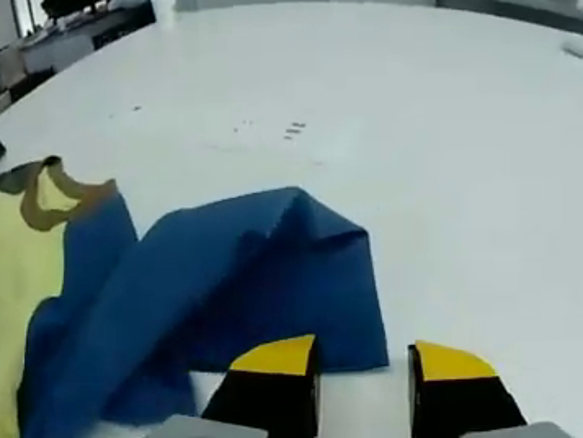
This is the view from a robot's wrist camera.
Need to know the nearer one: the point at [363, 31] or the point at [306, 139]. Answer: the point at [306, 139]
Less than 63 mm between the lens and the point at [133, 384]? Answer: no
Depth order question: does the point at [552, 236] come after the point at [157, 10] going away from the camera? Answer: no
Could you estimate how much farther the point at [364, 36] is from the camera than the point at [456, 216]? Answer: around 267 mm
Kindly provide the distance between the point at [133, 384] and the point at [552, 236]. Answer: around 219 mm
Can you measure the point at [456, 216] to the point at [364, 36]? Answer: around 375 mm
Estimate, in the real 3D scene, the distance from the point at [306, 139] to the point at [363, 31]. Answer: around 325 mm
